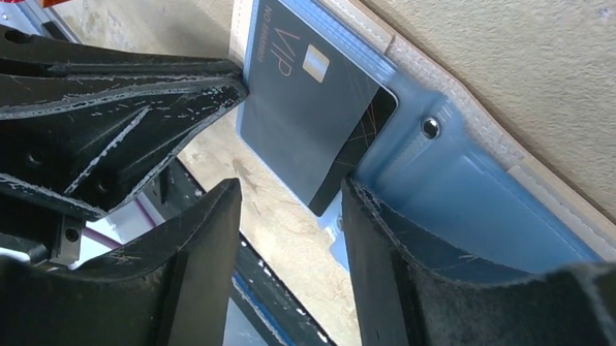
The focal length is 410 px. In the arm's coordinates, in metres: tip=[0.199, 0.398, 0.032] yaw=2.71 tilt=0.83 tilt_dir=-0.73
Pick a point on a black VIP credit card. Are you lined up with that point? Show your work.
Black VIP credit card: at (313, 116)
Spot straight below the gripper: (315, 169)
Error right in the image ≈ -0.001 m
Error up in the image ≈ 0.026 m
Image right, in the arm's axes = (cos(yaw), sin(yaw)) = (cos(2.71), sin(2.71)) = (-0.908, 0.418)
Image up, in the arm's axes = (-sin(yaw), cos(yaw)) = (-0.418, -0.908)
Move = error right · image right + error up · image up = -0.001 · (-0.908, 0.418) + 0.026 · (-0.418, -0.908) = (-0.010, -0.024) m
Goal = tip + move = (0.199, 0.398) + (-0.010, -0.024) = (0.189, 0.374) m
Distance to move = √((-0.010)² + (-0.024)²) = 0.026 m
Lined up (within 0.02 m)? 0.026 ≥ 0.02, so no
